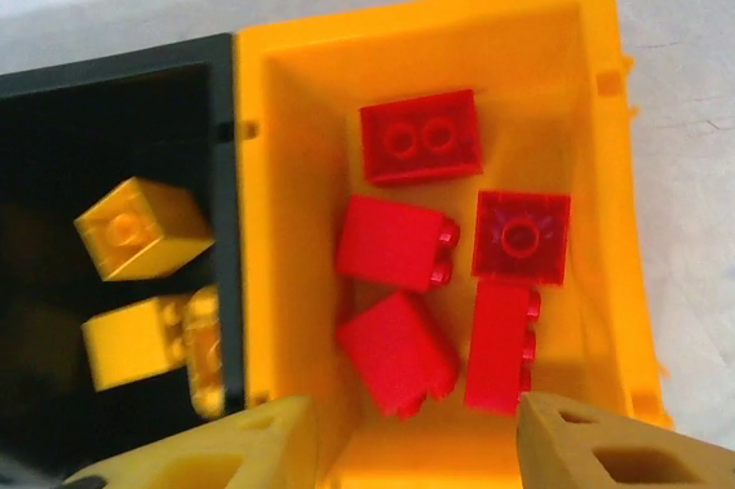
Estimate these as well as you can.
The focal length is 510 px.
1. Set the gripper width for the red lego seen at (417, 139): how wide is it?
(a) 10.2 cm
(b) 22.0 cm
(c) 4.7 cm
c
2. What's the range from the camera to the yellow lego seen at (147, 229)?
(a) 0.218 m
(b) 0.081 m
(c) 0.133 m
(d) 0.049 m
a
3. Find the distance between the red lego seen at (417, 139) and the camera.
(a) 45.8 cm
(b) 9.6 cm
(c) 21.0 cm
c
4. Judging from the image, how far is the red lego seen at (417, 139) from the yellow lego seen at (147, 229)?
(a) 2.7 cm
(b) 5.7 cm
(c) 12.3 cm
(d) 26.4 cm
c
